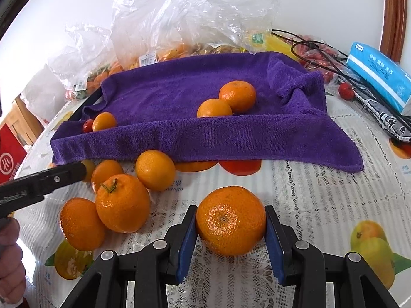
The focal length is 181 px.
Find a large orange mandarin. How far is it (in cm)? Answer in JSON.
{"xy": [231, 220], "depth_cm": 9.2}
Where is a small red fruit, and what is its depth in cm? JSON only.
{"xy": [87, 125], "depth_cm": 19.0}
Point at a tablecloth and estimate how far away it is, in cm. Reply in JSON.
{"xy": [345, 200], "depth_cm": 12.6}
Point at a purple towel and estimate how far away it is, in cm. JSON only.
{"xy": [198, 129], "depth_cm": 14.4}
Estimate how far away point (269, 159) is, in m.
0.156
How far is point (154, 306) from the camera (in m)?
0.041
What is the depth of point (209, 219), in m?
0.095
